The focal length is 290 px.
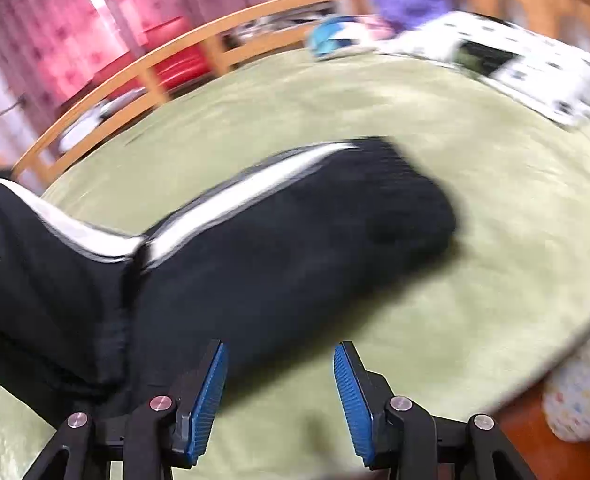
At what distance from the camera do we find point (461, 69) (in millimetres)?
511

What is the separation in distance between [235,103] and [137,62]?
1.829ft

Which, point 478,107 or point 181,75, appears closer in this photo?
point 478,107

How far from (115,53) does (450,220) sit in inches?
102.47

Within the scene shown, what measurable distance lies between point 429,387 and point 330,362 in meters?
0.078

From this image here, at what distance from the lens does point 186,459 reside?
54mm

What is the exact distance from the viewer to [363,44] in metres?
0.773

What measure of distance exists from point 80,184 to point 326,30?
101.3 cm

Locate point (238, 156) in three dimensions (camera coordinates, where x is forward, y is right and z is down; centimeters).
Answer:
(48.8, -9.8, -14.8)

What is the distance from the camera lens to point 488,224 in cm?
23.9

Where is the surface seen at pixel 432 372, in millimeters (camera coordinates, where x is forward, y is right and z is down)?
(174, 100, 91)

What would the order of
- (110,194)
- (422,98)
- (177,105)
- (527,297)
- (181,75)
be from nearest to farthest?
(527,297)
(422,98)
(110,194)
(177,105)
(181,75)

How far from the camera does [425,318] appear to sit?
0.203 m

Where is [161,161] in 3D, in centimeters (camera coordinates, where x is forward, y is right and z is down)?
(60.6, -30.5, -18.9)

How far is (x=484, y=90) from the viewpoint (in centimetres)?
44.3

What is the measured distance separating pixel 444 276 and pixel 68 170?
1.393 meters

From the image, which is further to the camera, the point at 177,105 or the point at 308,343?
the point at 177,105

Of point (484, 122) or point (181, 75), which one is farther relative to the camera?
point (181, 75)

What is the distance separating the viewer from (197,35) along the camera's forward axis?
33.77 inches

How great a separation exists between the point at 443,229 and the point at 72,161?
139.5cm

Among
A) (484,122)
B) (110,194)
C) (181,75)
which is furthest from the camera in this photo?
(181,75)

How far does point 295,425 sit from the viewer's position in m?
0.177

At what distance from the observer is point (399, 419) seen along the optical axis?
0.065 metres
